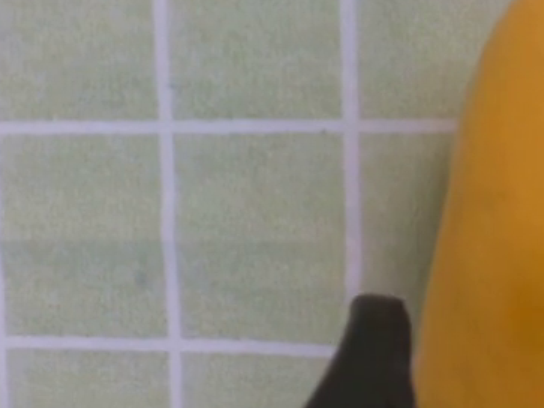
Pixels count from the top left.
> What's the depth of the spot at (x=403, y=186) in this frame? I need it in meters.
0.189 m or so.
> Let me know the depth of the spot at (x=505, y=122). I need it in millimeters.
Estimated at 142 mm.
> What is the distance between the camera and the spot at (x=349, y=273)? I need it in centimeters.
Approximately 19.4 cm.
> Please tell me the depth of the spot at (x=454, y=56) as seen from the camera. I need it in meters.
Close to 0.183 m.
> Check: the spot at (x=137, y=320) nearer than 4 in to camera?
no
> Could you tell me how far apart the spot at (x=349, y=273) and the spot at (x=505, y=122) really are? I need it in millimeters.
It's about 63 mm.
